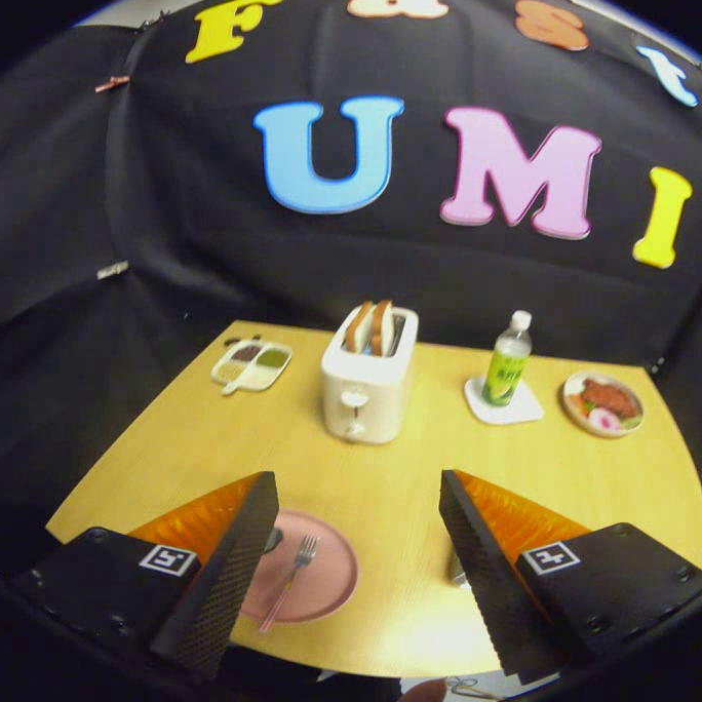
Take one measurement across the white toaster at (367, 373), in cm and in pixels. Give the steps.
Actual size ≈ 12.6 cm
Edge pixels: (322, 368), (409, 378)
Size in the image = √((409 - 322)² + (378 - 368)²) = 88 px
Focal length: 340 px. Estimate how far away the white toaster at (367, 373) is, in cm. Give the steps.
Depth = focal length × actual size / size in the image = 340 × 12.6 / 88 = 48.7 cm
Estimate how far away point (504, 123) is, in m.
0.495
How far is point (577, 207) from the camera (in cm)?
57.0
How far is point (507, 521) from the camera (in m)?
0.094
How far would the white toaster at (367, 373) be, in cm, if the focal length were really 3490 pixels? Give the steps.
Depth = focal length × actual size / size in the image = 3490 × 12.6 / 88 = 499.7 cm
